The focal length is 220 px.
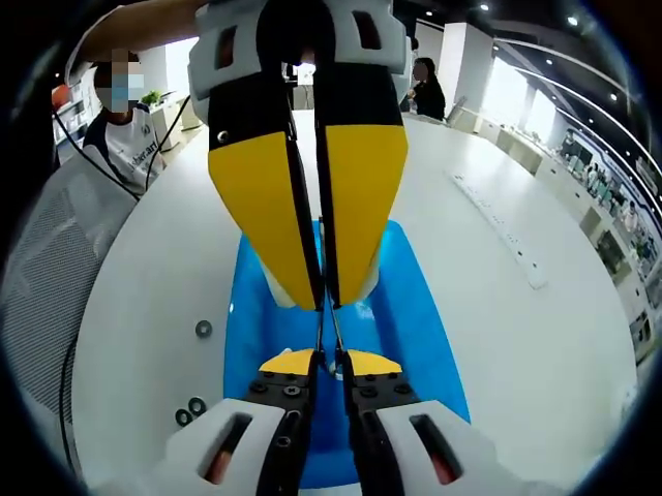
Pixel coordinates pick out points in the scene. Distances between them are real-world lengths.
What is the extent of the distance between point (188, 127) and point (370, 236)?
181.29 inches

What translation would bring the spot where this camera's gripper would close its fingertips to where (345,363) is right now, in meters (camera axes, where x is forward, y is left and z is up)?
(-0.032, -0.002, 0.010)

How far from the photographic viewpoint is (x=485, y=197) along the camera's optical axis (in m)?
0.330

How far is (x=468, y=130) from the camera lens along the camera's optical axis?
274.4 cm

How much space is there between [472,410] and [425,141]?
609mm

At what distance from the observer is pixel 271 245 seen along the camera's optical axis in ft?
0.165

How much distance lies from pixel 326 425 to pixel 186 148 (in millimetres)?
604

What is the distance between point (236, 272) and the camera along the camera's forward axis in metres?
0.126

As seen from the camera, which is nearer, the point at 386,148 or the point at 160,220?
the point at 386,148

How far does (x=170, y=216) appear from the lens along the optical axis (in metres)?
0.237

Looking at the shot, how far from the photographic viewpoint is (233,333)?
0.345 ft

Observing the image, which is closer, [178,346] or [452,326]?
[178,346]

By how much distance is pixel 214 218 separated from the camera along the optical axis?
237mm

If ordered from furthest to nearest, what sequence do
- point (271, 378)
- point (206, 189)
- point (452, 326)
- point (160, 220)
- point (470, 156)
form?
point (470, 156), point (206, 189), point (160, 220), point (452, 326), point (271, 378)

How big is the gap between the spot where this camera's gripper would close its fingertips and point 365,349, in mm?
32

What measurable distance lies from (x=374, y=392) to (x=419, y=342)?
7.4 cm

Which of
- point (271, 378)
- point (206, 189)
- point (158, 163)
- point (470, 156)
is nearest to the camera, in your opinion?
point (271, 378)

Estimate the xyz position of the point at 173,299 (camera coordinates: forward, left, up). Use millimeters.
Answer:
(161, 149, -43)

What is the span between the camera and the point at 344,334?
15.7 centimetres

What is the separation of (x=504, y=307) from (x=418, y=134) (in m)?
0.556

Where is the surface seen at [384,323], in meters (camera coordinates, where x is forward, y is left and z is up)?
(0.162, -0.040, -0.056)

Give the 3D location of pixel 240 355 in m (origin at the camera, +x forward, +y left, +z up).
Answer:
(0.105, 0.052, -0.058)

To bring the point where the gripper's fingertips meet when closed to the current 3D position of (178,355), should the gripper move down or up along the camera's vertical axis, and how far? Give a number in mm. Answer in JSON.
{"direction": "down", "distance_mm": 21}

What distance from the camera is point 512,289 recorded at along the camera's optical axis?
7.65 inches

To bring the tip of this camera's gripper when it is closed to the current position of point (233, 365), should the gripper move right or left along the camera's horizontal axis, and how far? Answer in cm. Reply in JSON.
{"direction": "left", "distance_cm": 5.6}

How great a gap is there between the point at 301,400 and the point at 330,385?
78 mm

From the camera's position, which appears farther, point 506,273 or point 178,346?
point 506,273
